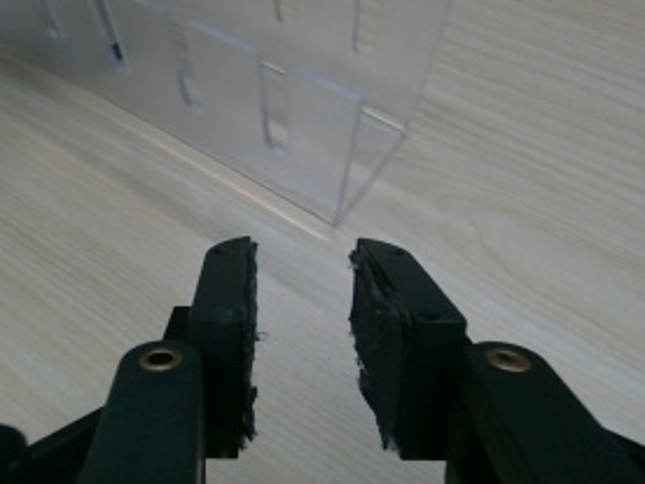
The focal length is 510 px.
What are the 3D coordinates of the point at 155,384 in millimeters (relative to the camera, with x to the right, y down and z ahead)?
(-22, 19, 65)

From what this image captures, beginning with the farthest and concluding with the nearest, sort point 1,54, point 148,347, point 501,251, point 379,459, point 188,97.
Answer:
point 1,54
point 501,251
point 188,97
point 379,459
point 148,347

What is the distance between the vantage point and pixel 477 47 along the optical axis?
276 millimetres

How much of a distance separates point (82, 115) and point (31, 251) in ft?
0.24

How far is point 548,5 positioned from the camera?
30.1 centimetres

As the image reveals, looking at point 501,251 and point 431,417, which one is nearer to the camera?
point 431,417

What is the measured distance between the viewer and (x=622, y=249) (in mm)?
217

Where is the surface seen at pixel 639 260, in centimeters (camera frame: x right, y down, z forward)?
(12.3, 0.7, 21.5)

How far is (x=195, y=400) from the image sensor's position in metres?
0.06

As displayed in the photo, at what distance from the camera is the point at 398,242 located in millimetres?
207

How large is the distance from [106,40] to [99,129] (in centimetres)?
4.4

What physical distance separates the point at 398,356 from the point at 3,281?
0.16 meters

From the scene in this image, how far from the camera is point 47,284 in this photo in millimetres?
179

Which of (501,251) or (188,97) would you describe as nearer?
(188,97)

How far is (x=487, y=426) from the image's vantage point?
0.07 metres

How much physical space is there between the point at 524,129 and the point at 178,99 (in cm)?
15.8

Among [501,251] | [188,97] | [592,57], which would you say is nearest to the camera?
[188,97]

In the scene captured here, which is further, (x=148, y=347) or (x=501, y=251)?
(x=501, y=251)

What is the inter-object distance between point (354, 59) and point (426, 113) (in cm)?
4.9

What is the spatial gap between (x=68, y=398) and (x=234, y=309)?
4.51 inches

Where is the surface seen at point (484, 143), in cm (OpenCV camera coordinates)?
(7.2, -4.4, 24.0)

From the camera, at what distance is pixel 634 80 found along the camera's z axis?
0.896ft

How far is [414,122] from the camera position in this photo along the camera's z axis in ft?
0.80
